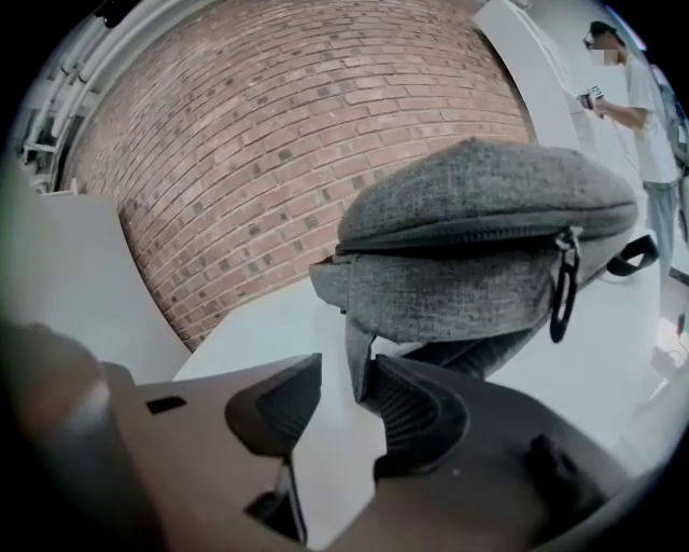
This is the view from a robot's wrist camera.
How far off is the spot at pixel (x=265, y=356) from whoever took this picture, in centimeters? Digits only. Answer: 26.7
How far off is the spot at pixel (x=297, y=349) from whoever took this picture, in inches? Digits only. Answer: 10.1
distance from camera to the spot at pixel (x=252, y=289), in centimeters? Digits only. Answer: 56.7
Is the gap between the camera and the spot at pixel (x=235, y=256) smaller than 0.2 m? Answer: No.
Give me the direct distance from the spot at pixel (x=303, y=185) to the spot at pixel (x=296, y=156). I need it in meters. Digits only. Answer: 0.099
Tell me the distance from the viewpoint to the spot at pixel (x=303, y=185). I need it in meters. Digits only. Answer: 0.472
